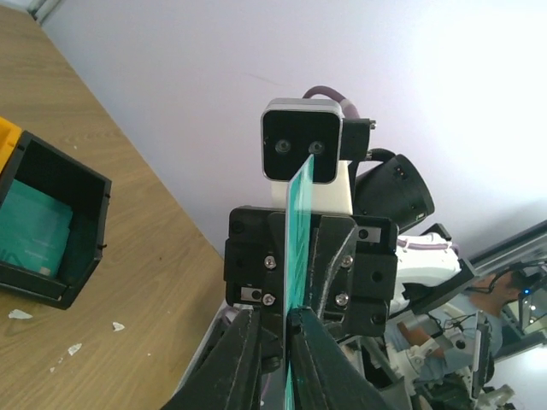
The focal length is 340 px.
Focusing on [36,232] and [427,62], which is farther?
[427,62]

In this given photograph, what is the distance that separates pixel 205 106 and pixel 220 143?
3.32 inches

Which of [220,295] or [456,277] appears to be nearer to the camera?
[456,277]

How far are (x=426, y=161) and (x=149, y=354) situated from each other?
620 millimetres

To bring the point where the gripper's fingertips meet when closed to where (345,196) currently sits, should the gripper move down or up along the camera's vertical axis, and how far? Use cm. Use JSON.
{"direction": "up", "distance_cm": 4.2}

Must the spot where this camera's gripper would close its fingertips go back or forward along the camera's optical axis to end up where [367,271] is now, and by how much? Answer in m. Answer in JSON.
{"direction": "forward", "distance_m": 0.102}

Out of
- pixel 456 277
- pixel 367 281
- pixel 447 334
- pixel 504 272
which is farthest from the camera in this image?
pixel 447 334

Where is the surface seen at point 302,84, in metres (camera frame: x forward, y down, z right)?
(0.682, -0.252, 0.063)

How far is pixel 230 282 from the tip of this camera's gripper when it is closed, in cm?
11.6

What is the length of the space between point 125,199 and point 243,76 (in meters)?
0.34

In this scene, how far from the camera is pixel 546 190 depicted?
67.4 cm

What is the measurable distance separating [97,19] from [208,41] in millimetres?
249

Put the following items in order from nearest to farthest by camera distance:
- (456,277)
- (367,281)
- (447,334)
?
(367,281) → (456,277) → (447,334)

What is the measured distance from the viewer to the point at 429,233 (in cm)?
44.9

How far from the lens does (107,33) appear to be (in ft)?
2.35

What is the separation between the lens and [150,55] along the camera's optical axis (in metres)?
0.71

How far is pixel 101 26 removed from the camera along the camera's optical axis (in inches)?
28.05

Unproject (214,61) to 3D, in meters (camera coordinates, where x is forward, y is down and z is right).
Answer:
(0.696, -0.308, -0.119)

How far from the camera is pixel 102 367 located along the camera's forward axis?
1.319ft

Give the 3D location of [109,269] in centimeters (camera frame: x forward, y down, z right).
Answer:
(49.4, 9.0, -24.1)

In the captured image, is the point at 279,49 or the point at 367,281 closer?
the point at 367,281

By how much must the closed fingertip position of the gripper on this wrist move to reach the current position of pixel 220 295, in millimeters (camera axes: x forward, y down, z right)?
(599, 147, -107)

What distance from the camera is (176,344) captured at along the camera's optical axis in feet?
1.71

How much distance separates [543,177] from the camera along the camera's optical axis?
2.185 ft

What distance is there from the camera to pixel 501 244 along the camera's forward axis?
70.7 centimetres

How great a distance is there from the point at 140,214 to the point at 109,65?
0.36 m

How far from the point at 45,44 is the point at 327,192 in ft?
2.44
